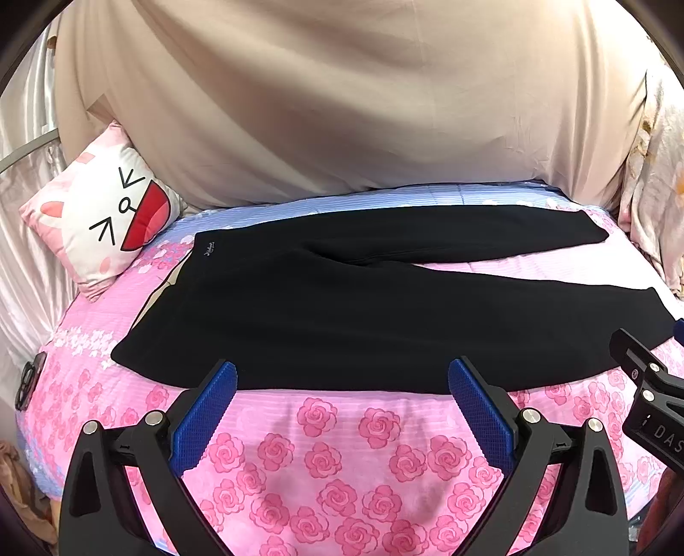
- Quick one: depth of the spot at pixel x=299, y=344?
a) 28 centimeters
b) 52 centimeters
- a) 28 centimeters
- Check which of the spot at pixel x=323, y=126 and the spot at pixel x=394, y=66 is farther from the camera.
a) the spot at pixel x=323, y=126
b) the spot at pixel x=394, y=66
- a) the spot at pixel x=323, y=126
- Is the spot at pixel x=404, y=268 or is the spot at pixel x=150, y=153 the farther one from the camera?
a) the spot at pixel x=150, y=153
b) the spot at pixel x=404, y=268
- a) the spot at pixel x=150, y=153
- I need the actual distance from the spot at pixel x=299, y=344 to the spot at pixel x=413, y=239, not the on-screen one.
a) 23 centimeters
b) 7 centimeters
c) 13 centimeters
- a) 23 centimeters
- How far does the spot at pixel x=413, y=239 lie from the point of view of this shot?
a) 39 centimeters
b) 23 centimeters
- a) 39 centimeters
